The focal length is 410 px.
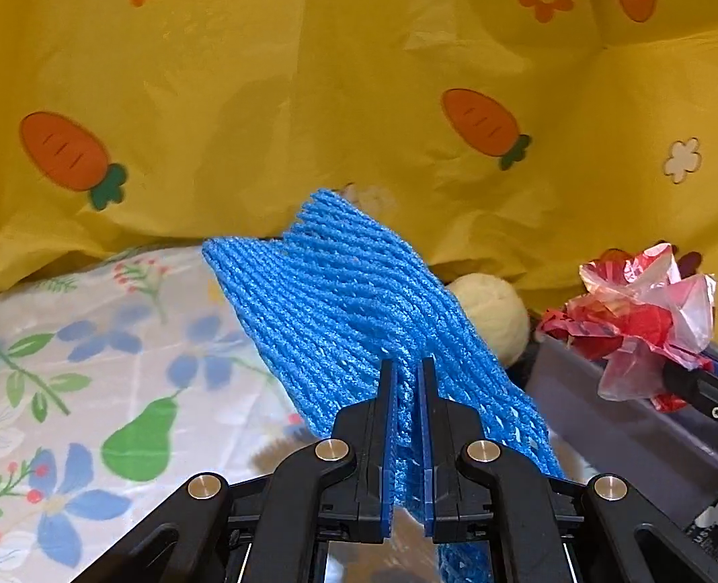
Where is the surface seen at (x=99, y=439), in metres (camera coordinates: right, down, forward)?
(-0.207, 0.116, 0.259)

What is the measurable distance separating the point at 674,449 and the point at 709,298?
159 mm

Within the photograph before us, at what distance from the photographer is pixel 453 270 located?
621 millimetres

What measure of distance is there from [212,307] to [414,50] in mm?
398

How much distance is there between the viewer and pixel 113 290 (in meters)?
0.40

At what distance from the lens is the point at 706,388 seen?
0.12 metres

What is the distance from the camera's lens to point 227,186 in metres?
0.43

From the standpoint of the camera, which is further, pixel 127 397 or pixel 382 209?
pixel 382 209

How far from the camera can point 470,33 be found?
1.489ft

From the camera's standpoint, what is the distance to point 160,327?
37.5 cm

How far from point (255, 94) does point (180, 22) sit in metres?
0.12

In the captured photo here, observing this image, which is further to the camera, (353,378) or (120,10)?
(120,10)

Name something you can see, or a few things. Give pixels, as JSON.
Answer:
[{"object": "blue foam net", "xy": [345, 315]}]

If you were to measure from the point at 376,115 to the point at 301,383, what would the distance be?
418 mm

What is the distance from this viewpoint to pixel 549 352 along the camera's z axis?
311mm

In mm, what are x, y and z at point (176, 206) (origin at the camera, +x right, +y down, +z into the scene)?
(-218, -97, 444)

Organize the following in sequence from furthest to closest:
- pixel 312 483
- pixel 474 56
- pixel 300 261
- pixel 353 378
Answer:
pixel 474 56, pixel 300 261, pixel 353 378, pixel 312 483

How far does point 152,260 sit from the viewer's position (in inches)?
17.68
